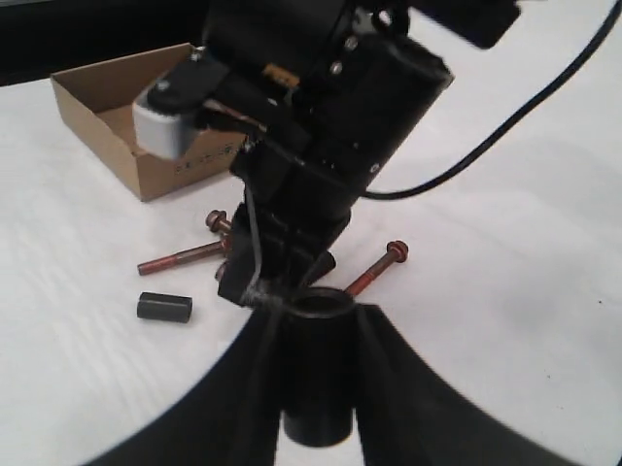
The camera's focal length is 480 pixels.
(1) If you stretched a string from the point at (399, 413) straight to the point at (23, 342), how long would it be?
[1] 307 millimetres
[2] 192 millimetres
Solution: 1
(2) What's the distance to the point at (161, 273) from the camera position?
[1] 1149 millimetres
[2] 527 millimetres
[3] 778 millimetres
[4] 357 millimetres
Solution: 4
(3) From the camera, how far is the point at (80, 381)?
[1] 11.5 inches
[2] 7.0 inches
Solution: 1
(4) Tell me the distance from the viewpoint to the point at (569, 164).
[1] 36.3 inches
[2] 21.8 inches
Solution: 2
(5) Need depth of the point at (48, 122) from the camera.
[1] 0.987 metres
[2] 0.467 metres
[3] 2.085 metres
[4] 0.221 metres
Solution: 2
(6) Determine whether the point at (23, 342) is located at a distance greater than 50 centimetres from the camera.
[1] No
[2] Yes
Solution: 1
